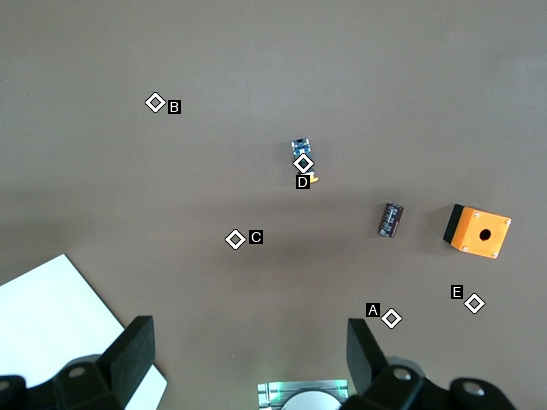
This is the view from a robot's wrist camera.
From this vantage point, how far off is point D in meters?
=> 0.591 metres
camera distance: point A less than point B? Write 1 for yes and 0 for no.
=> 0
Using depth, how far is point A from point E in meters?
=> 0.176 metres
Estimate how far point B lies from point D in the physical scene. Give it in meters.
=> 0.291 metres
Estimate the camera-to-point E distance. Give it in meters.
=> 0.682 metres
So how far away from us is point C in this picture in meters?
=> 0.651 metres
